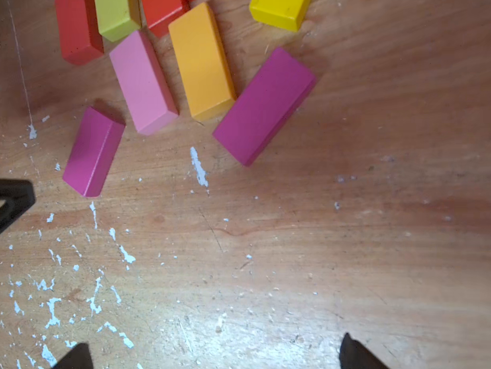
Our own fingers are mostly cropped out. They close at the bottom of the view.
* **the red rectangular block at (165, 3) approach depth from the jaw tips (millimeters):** 153
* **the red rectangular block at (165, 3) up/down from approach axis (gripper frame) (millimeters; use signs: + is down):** -119
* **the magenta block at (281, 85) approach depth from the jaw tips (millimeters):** 102
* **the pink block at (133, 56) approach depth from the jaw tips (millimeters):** 149
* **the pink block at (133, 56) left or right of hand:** left
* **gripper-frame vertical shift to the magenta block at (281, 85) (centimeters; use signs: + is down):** -8
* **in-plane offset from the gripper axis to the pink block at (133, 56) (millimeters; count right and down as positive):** (-61, -90)
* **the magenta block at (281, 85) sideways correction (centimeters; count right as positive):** 4
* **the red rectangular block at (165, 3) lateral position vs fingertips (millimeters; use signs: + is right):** -36
